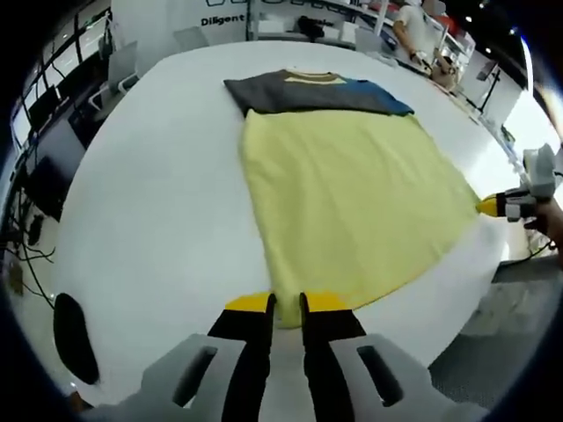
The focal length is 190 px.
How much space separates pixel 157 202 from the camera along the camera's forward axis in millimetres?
150

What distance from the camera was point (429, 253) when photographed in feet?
0.480

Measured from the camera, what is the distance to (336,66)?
1.413 ft

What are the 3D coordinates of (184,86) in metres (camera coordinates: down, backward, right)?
(-0.266, -0.291, -0.217)

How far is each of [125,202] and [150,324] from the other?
0.422 feet

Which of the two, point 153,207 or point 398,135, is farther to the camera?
point 398,135

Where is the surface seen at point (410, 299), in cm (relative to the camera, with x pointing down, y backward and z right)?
(7.8, -12.3, 10.9)

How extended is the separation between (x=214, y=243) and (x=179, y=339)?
83 millimetres

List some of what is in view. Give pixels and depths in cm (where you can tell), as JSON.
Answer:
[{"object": "person", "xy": [413, 22]}, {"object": "white table", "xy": [149, 202], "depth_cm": 14.9}]

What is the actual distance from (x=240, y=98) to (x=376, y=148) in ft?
0.685

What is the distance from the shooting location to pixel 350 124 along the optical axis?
9.30 inches

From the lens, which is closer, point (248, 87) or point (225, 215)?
point (225, 215)

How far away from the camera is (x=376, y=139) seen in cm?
22.7

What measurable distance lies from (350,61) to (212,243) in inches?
31.39

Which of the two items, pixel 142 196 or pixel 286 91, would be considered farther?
pixel 286 91

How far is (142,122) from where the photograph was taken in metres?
0.220

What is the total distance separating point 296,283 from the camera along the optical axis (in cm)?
12.7

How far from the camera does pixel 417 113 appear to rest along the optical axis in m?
0.331
